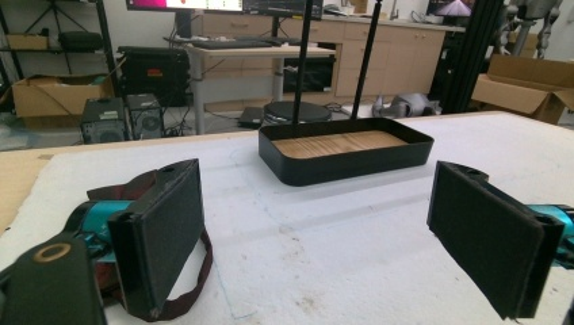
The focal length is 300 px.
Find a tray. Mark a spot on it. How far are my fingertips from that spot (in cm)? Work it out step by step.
Where the fingertips would meet: pixel (312, 182), depth ≈ 11.4 cm
Tray: pixel (343, 157), depth ≈ 29.9 cm
Ahead = object depth - fingertip depth = 29.9 - 11.4 = 18.5 cm
Right of the fingertips ≈ 4.7 cm
Down from the fingertips ≈ -1.2 cm
Straight-line distance = √(ahead² + right² + down²) = √(18.5² + 4.7² + (-1.2)²) = 19.1 cm
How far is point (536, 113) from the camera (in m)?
1.657
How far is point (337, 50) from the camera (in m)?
2.824
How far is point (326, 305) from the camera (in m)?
0.172
